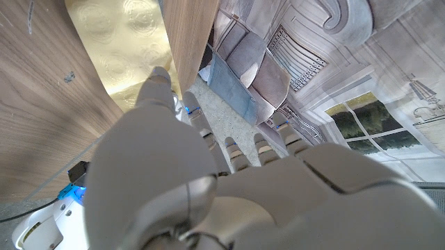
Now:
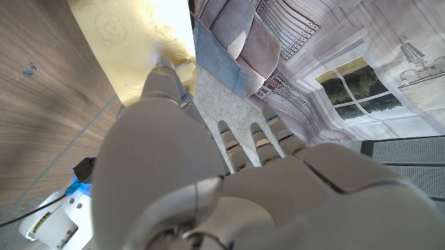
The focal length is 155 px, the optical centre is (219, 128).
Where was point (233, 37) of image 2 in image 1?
[246, 68]
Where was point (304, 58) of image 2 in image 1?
[313, 91]
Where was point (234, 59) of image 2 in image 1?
[246, 88]
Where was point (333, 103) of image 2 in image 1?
[345, 137]
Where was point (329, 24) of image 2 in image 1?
[336, 61]
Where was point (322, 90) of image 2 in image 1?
[333, 123]
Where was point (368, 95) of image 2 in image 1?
[381, 130]
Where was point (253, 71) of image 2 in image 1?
[263, 100]
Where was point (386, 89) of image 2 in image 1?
[401, 126]
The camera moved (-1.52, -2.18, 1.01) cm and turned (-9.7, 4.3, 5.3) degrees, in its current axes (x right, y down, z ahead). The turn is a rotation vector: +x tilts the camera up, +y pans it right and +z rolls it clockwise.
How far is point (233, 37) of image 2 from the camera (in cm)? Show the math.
Match in image 1: (246, 68)
Lens distortion: small, but non-square pixels can throw off triangulation
Depth by eye ≈ 58.7 cm
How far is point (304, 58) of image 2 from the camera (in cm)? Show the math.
Match in image 1: (313, 91)
Lens distortion: small, but non-square pixels can throw off triangulation
Depth by eye ≈ 52.7 cm
